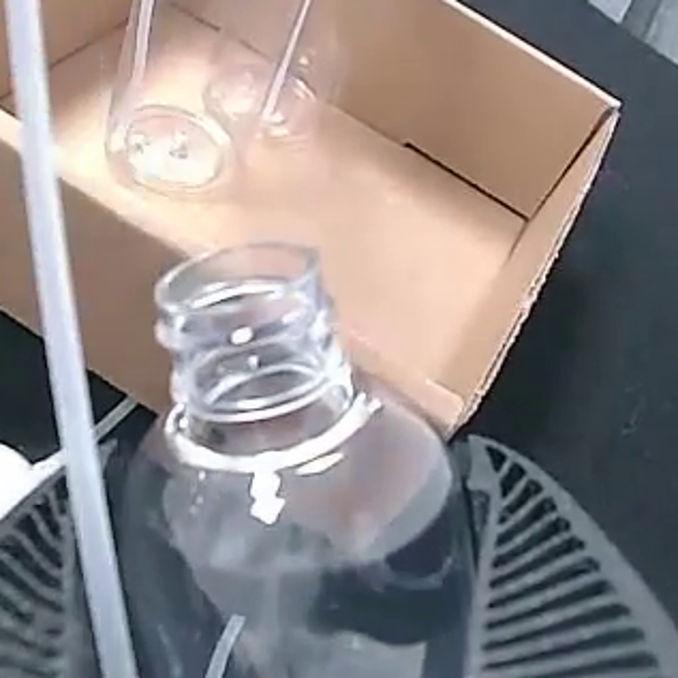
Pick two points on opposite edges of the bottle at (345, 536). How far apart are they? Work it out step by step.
Physical span ≈ 4.0 cm
Edges: (120, 536), (469, 536)
Span in pixels = 469 − 120 = 349 px
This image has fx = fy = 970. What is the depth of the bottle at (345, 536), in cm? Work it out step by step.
Distance from the camera = focal length × physical span ÷ span in pixels = 970 × 4.0 ÷ 349 = 11.1 cm
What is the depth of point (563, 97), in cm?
28.9
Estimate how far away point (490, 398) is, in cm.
26.2
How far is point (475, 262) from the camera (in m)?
0.30
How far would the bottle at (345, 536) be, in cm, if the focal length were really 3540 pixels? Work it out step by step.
Distance from the camera = focal length × physical span ÷ span in pixels = 3540 × 4.0 ÷ 349 = 40.6 cm
